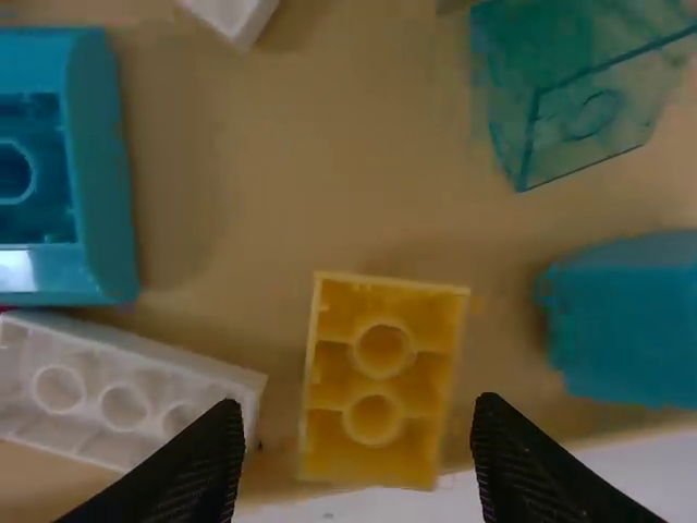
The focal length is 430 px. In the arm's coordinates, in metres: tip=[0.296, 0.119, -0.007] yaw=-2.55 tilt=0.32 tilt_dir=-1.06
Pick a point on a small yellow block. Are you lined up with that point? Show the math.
Small yellow block: at (377, 409)
Spot straight below the gripper: (360, 419)
Offset right in the image ~ 0.004 m
Offset up in the image ~ 0.004 m
Image right, in the arm's axes = (cos(yaw), sin(yaw)) = (cos(-2.55), sin(-2.55)) = (-0.830, -0.558)
Image up, in the arm's axes = (-sin(yaw), cos(yaw)) = (0.558, -0.830)
Move = offset right * image right + offset up * image up = 0.004 * (-0.830, -0.558) + 0.004 * (0.558, -0.830) = (-0.001, -0.006) m
New position = tip + move = (0.296, 0.119) + (-0.001, -0.006) = (0.295, 0.113) m
Distance to move = sqrt((-0.001)**2 + (-0.006)**2) = 0.006 m
Lined up (within 0.02 m)? 0.006 < 0.02, so yes
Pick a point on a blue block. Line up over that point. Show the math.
Blue block: at (105, 184)
Spot straight below the gripper: (360, 419)
Offset right in the image ~ -0.056 m
Offset up in the image ~ 0.052 m
Image right, in the arm's axes = (cos(yaw), sin(yaw)) = (cos(-2.55), sin(-2.55)) = (-0.830, -0.558)
Image up, in the arm's axes = (-sin(yaw), cos(yaw)) = (0.558, -0.830)
Move = offset right * image right + offset up * image up = -0.056 * (-0.830, -0.558) + 0.052 * (0.558, -0.830) = (0.075, -0.012) m
New position = tip + move = (0.296, 0.119) + (0.075, -0.012) = (0.371, 0.107) m
Distance to move = sqrt(0.075**2 + (-0.012)**2) = 0.076 m
Already lined up (within 0.02 m)? 0.076 >= 0.02, so no
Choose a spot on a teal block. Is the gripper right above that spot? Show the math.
Teal block: at (632, 321)
Spot straight below the gripper: (360, 419)
Offset right in the image ~ 0.057 m
Offset up in the image ~ 0.023 m
Image right, in the arm's axes = (cos(yaw), sin(yaw)) = (cos(-2.55), sin(-2.55)) = (-0.830, -0.558)
Image up, in the arm's axes = (-sin(yaw), cos(yaw)) = (0.558, -0.830)
Move = offset right * image right + offset up * image up = 0.057 * (-0.830, -0.558) + 0.023 * (0.558, -0.830) = (-0.034, -0.051) m
New position = tip + move = (0.296, 0.119) + (-0.034, -0.051) = (0.262, 0.068) m
Distance to move = sqrt((-0.034)**2 + (-0.051)**2) = 0.061 m
Lined up (within 0.02 m)? 0.061 >= 0.02, so no
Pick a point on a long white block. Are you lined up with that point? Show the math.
Long white block: at (120, 406)
Spot straight below the gripper: (360, 419)
Offset right in the image ~ -0.061 m
Offset up in the image ~ -0.003 m
Image right, in the arm's axes = (cos(yaw), sin(yaw)) = (cos(-2.55), sin(-2.55)) = (-0.830, -0.558)
Image up, in the arm's axes = (-sin(yaw), cos(yaw)) = (0.558, -0.830)
Move = offset right * image right + offset up * image up = -0.061 * (-0.830, -0.558) + (-0.003) * (0.558, -0.830) = (0.049, 0.037) m
New position = tip + move = (0.296, 0.119) + (0.049, 0.037) = (0.345, 0.156) m
Distance to move = sqrt(0.049**2 + 0.037**2) = 0.061 m
Lined up (within 0.02 m)? 0.061 >= 0.02, so no
